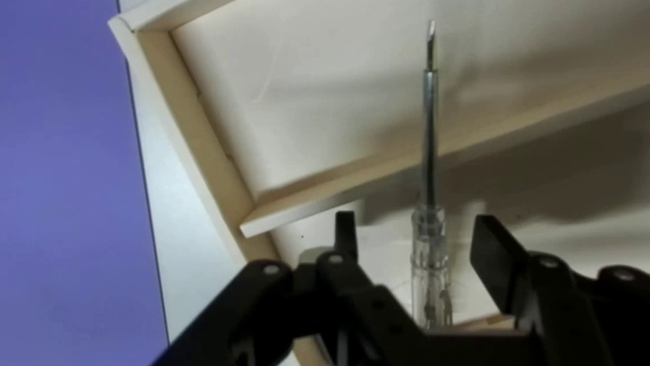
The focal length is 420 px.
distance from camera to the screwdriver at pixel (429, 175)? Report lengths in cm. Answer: 14.7
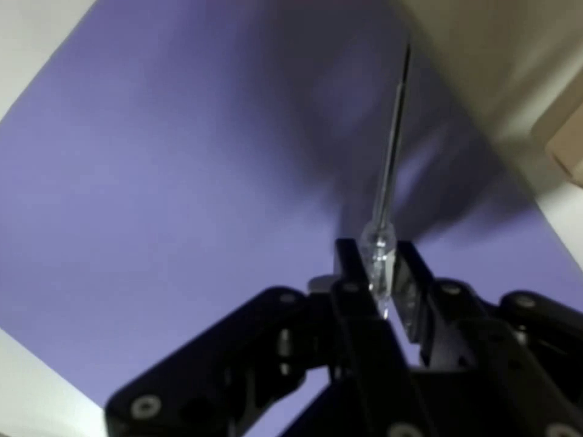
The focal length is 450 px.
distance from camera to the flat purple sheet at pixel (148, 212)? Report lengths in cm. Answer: 19.5
